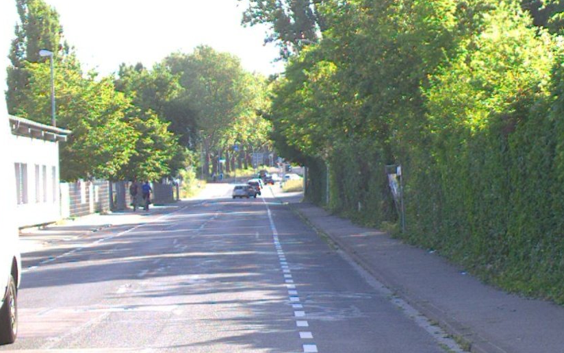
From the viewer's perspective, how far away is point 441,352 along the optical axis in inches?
902

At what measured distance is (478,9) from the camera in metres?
50.5

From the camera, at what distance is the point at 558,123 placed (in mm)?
31562

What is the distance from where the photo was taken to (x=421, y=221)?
64.1 meters

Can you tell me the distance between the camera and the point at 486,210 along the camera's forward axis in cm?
4155

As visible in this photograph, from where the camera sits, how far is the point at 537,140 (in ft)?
109

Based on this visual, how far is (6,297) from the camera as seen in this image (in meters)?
20.6

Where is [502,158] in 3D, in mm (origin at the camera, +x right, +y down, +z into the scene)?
(3568, -287, 38077)

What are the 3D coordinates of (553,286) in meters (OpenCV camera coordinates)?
(3.64, 1.46, 31.37)

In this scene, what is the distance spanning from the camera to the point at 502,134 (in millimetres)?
38088

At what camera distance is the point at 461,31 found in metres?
48.8

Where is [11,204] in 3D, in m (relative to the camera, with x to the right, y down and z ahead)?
(-2.36, 0.24, 20.47)
